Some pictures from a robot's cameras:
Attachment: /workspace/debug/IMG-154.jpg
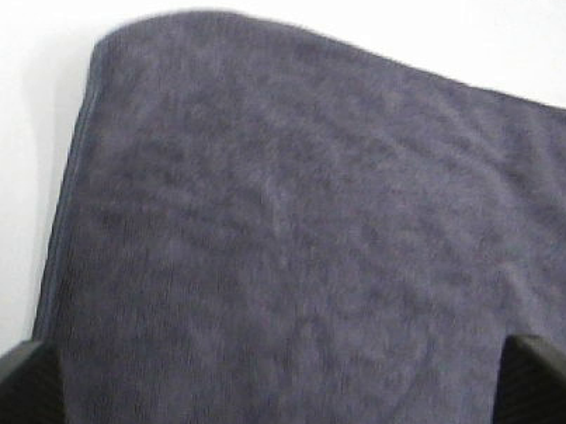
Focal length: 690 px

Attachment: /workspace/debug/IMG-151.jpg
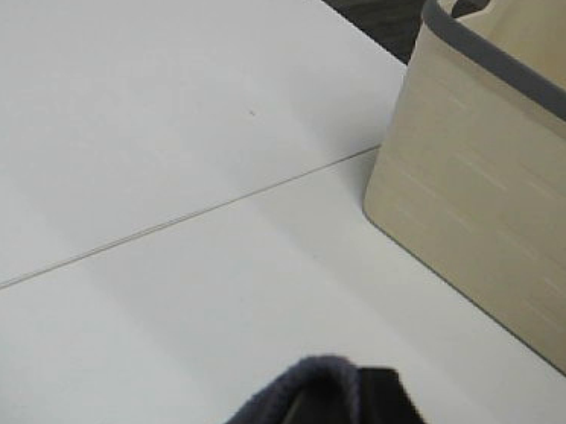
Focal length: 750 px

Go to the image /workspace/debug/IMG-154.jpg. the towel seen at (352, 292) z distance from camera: 12.8 in
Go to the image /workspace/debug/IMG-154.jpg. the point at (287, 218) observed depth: 12.9 in
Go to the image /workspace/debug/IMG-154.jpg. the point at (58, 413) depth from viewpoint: 4.7 in
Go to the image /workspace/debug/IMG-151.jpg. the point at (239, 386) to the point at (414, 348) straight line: 5.9 in
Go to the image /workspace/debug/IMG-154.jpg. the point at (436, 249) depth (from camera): 14.2 in
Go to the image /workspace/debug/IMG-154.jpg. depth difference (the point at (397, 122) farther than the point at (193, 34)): 2.1 in
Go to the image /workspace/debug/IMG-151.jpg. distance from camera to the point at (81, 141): 26.1 in
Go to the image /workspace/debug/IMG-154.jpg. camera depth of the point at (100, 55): 12.1 in
